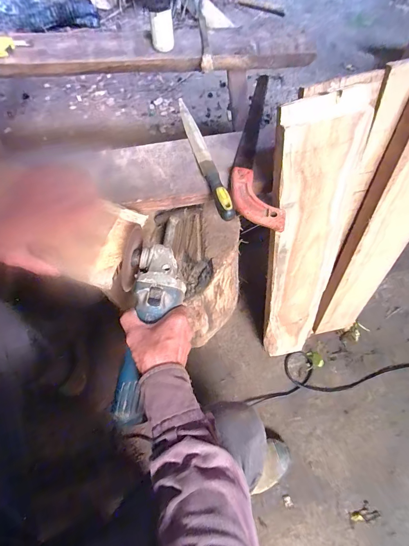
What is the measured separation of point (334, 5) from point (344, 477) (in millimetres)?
2546

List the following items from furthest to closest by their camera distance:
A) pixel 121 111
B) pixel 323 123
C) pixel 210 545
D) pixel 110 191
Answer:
1. pixel 121 111
2. pixel 110 191
3. pixel 323 123
4. pixel 210 545

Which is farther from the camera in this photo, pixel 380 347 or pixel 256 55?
pixel 380 347

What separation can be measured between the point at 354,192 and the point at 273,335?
406 mm

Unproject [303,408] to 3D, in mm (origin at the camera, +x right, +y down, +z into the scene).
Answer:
(275, 376, 818)

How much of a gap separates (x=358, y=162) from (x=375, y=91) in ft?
0.345

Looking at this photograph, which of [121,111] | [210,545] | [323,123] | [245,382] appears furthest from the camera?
[121,111]

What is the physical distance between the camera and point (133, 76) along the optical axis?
4.629 feet

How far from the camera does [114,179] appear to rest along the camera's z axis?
0.555m

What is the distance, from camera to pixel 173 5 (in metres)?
1.612

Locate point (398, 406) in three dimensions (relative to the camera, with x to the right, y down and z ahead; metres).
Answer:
(0.544, 0.373, 0.825)

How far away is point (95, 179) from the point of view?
554mm

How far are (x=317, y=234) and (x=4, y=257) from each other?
53.0 cm

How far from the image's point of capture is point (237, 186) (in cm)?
51.8

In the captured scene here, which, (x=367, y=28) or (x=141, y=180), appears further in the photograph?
(x=367, y=28)

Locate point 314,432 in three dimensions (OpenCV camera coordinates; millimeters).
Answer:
(297, 430, 794)

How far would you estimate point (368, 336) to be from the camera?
0.908m

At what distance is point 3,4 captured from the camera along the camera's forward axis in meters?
1.605

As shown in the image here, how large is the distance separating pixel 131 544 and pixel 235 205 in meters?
0.478

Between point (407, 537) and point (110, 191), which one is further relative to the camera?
point (407, 537)

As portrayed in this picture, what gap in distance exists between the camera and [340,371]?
0.859 m

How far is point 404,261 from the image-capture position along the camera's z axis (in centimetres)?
103.6

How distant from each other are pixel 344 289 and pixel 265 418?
15.94 inches
